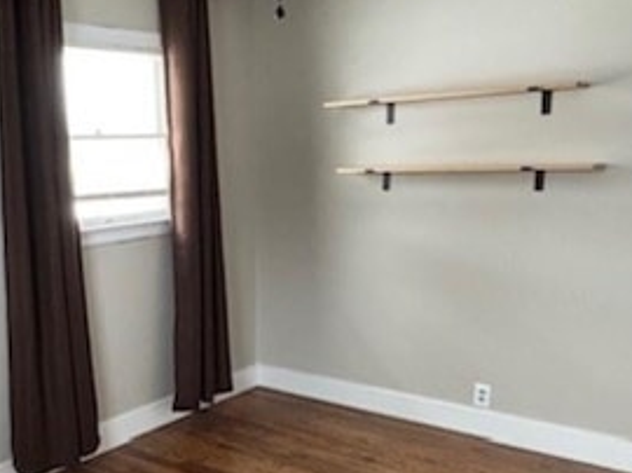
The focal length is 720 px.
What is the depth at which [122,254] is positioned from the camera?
3656 mm

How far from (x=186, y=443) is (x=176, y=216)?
121 centimetres

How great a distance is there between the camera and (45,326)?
9.97ft

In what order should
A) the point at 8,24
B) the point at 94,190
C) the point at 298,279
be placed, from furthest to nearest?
the point at 298,279 → the point at 94,190 → the point at 8,24

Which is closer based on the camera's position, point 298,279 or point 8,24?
point 8,24

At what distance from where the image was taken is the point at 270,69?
4.45m

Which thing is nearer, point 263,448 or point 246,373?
point 263,448

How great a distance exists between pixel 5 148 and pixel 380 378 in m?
2.41

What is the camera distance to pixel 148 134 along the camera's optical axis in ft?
12.7

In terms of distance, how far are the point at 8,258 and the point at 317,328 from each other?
203cm

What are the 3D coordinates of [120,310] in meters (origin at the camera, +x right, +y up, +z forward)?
(-1.02, -0.38, 3.64)

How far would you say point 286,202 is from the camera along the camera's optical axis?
446 cm

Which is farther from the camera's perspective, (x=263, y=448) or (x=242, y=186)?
(x=242, y=186)

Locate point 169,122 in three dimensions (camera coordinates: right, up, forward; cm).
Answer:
(-78, 59, 384)

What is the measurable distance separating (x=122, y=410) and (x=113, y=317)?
1.68ft

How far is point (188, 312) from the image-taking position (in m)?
3.89

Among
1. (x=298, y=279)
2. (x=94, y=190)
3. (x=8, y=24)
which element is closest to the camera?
(x=8, y=24)

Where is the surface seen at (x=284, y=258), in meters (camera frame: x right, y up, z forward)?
(-0.21, -0.15, 4.50)

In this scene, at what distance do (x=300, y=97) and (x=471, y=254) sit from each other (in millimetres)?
1328

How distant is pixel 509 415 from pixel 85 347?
2161 millimetres

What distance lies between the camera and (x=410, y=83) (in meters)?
4.00

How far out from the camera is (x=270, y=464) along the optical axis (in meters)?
3.43

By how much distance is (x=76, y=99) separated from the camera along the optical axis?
3.46 meters
